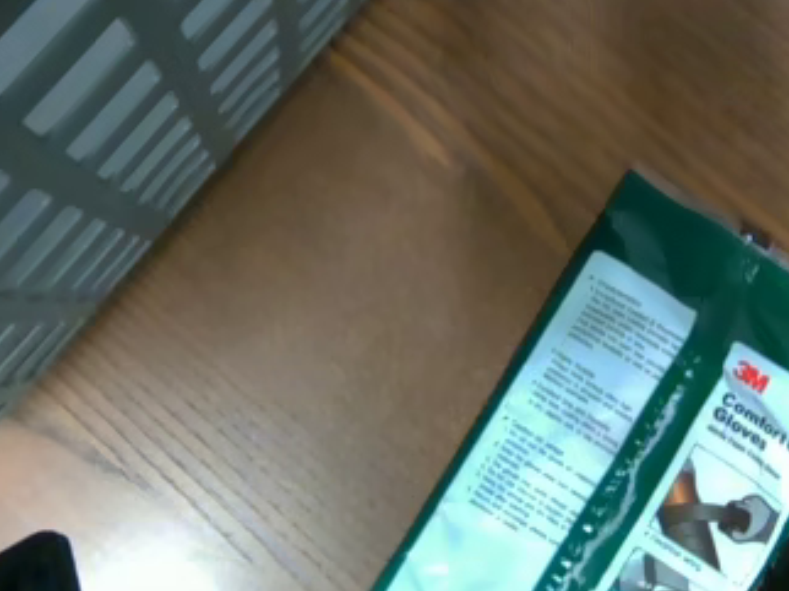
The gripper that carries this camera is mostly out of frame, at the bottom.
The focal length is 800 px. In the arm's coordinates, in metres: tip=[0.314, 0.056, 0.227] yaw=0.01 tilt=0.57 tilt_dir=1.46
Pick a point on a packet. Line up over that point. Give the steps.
Packet: pixel (667, 418)
Spot straight below the gripper: (366, 443)
Error right in the picture: about 0.123 m
Error up in the picture: about 0.013 m
Picture right, in the arm's axes = (cos(yaw), sin(yaw)) = (cos(0.01), sin(0.01)) = (1.000, 0.010)
Picture up, in the arm's axes = (-sin(yaw), cos(yaw)) = (-0.010, 1.000)
Move = error right * picture right + error up * picture up = 0.123 * (1.000, 0.010) + 0.013 * (-0.010, 1.000) = (0.123, 0.014) m
Target = tip + move = (0.314, 0.056) + (0.123, 0.014) = (0.437, 0.070) m
Length of the move = sqrt(0.123^2 + 0.014^2) = 0.124 m
Lined up already (within 0.02 m)? 0.124 >= 0.02, so no
